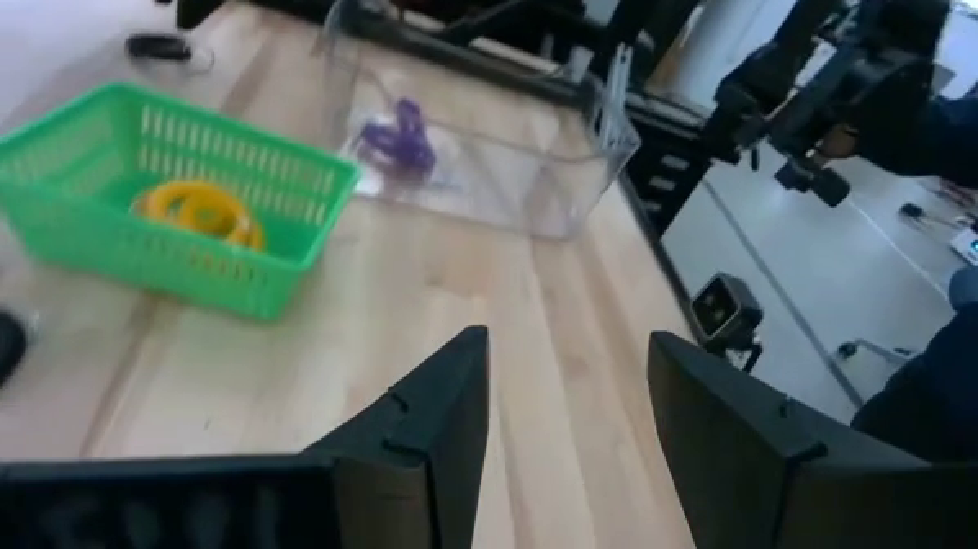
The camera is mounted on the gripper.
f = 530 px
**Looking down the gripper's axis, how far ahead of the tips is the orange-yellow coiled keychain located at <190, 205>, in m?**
Roughly 0.210 metres.

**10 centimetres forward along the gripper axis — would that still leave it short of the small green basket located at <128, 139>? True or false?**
True.

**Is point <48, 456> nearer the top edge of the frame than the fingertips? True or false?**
False.

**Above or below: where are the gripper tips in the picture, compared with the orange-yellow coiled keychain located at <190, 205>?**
The gripper tips appear below the orange-yellow coiled keychain located at <190, 205> in the picture.

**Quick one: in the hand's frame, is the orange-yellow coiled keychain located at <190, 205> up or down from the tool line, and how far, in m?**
It's 0.020 metres down.

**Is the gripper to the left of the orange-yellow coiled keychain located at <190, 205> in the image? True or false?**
False.

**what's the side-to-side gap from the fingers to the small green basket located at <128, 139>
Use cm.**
26.7 centimetres to the left, more or less.

